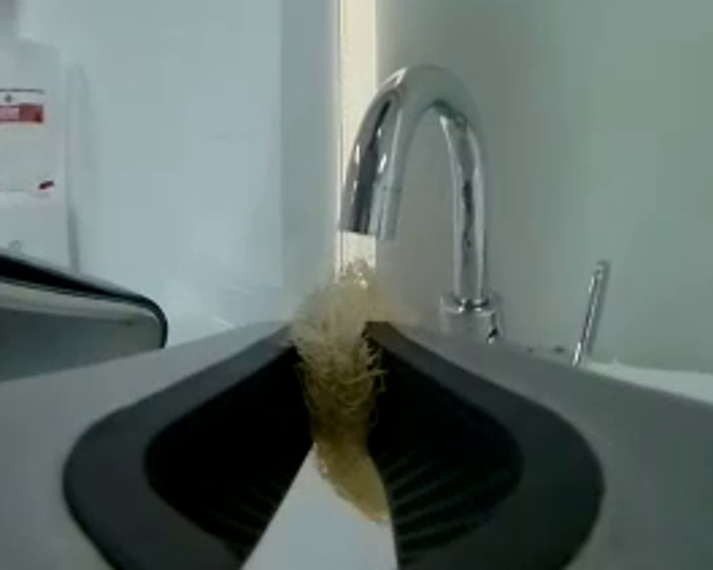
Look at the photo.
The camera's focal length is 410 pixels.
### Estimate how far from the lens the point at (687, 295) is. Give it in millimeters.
366 mm

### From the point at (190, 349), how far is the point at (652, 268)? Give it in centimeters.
44.0 cm

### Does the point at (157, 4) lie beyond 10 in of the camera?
Yes

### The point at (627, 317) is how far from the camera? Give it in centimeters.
40.7 cm

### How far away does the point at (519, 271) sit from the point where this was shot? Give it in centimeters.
46.6 cm

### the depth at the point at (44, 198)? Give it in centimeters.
106.8 cm

